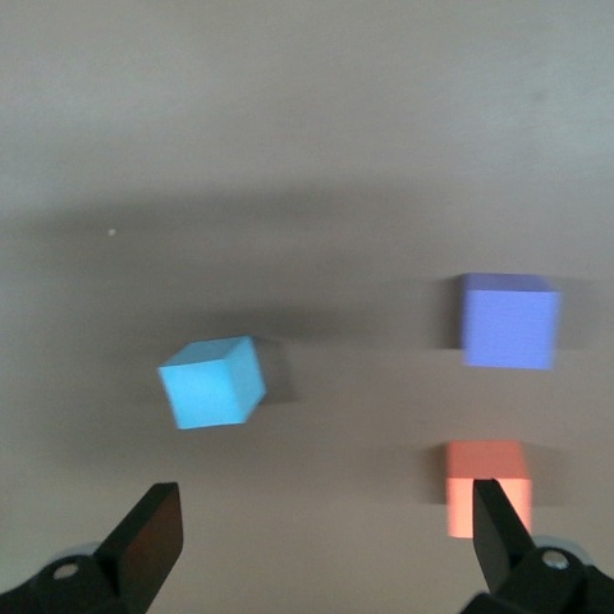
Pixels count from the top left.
Loading items starting from the right side of the image, is the blue block @ (212, 380) loaded before or after the orange block @ (472, 459)? after
Suppose this photo were printed on window glass so it reads correctly from indoors. Seen from outdoors, is the blue block @ (212, 380) to the right or left of the orange block @ (472, 459)? right
